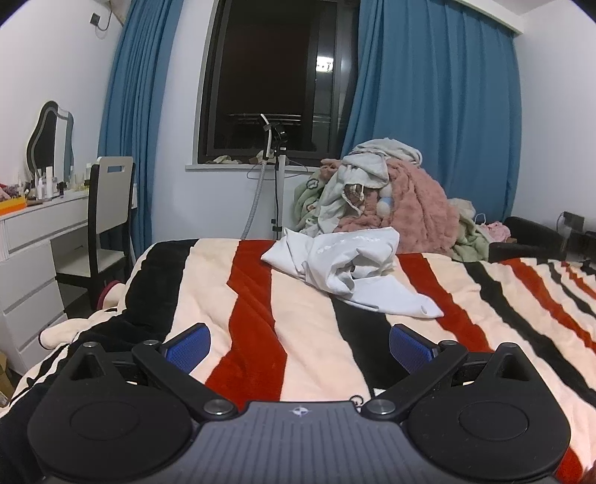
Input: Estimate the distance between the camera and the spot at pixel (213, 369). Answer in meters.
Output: 0.29 meters
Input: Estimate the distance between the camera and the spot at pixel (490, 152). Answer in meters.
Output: 1.62 meters
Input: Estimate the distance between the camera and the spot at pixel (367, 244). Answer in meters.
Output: 0.54 meters
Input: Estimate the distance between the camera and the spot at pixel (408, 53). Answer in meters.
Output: 1.39 meters
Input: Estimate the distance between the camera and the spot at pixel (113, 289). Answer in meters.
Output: 0.45 meters
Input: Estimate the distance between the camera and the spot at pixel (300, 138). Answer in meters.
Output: 1.83 meters
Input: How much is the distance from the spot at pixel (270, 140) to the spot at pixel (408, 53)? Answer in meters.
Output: 1.17 meters
